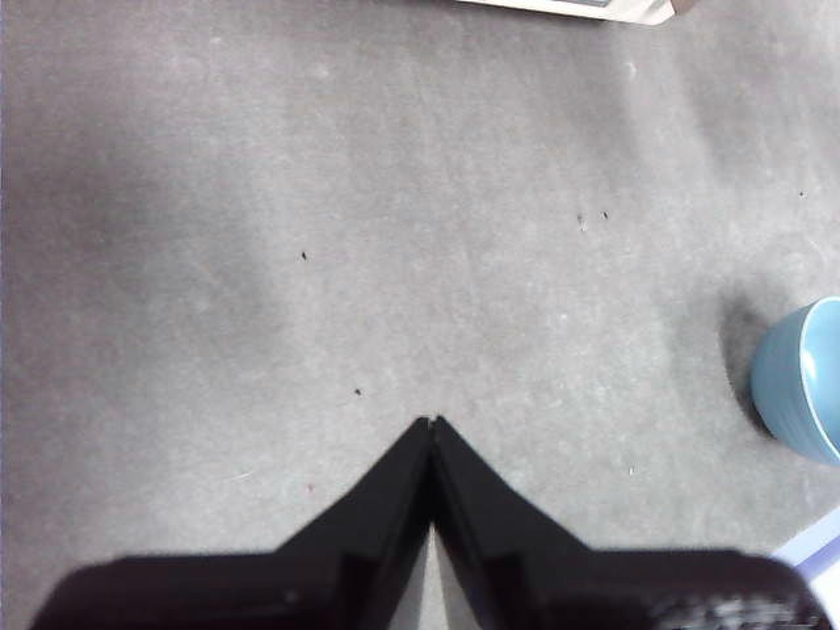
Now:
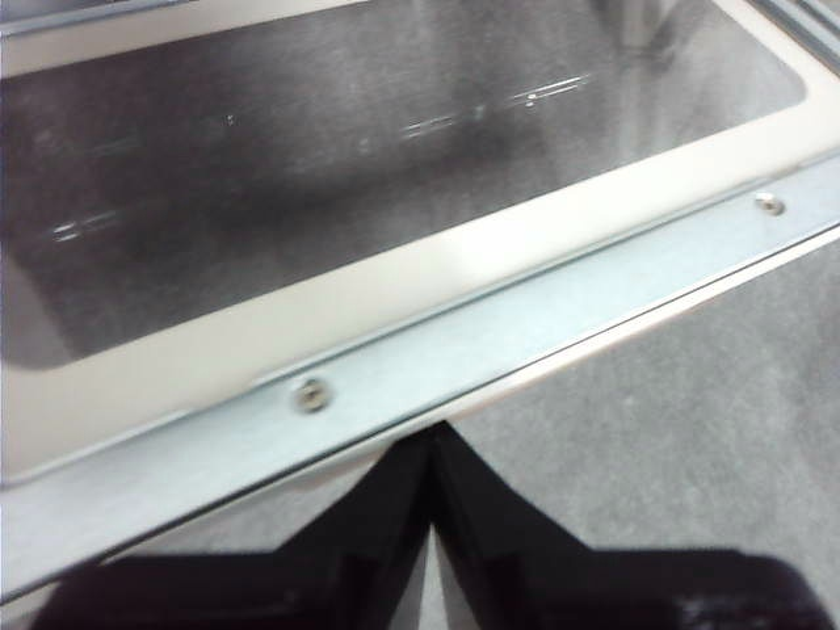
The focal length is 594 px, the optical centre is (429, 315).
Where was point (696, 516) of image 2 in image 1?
[602, 407]
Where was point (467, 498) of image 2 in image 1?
on the gripper
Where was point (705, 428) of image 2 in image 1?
[611, 348]
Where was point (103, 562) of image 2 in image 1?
moved
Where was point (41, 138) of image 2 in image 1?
out of view
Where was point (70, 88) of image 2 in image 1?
out of view
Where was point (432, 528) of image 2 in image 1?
on the gripper
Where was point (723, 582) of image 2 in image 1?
on the gripper
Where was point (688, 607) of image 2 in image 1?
on the gripper
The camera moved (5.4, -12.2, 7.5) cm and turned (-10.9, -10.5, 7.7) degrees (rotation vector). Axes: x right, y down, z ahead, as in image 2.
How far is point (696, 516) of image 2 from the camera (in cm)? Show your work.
Match in image 1: (602, 407)
Lens distortion: small
Without the rotation = (602, 407) rotated by (10.9, 10.5, -7.7) degrees = (730, 263)
Shift in y = 263 - 516 = -253 px
Pixels from centre = 263 - 315 = -52 px
Depth = (focal length * move down - pixels from centre * move ahead) / shift = (594 * (-12.2) - (-52) * 7.5) / (-253) = (-7246.8 - (-390)) / (-253) = -6856.8 / (-253) = 27.1 cm
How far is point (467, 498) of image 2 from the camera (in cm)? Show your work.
Match in image 1: it moves with the camera, so can't triangulate
Depth: about 9.3 cm
